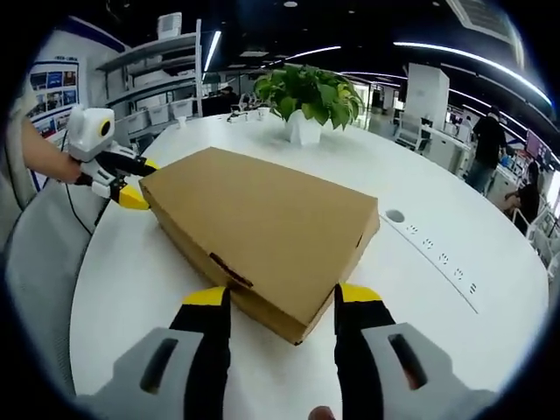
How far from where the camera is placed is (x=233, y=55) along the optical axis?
4.56m

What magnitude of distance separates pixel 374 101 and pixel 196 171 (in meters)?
6.51

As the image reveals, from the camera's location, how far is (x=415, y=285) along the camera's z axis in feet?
0.59

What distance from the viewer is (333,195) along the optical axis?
6.76 inches

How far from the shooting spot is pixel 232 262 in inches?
4.49

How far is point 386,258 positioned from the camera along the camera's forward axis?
223 millimetres

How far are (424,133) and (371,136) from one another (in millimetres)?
2427

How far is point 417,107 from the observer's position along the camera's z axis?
11.104 feet

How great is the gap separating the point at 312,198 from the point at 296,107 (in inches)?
17.90

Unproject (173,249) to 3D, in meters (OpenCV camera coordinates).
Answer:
(-0.157, 0.063, 0.234)

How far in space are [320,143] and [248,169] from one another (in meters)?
0.51

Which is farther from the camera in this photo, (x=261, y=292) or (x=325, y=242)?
(x=325, y=242)

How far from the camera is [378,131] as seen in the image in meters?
3.87

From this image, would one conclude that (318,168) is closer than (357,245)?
No

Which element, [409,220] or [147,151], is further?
[147,151]

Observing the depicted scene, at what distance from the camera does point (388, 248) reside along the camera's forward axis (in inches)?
9.34

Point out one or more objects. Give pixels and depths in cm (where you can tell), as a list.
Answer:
- round grommet (396, 216): 29.9 cm
- grey chair (36, 262)
- box (262, 214): 15.1 cm

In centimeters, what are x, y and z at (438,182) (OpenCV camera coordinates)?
(52.2, -8.0, 43.9)
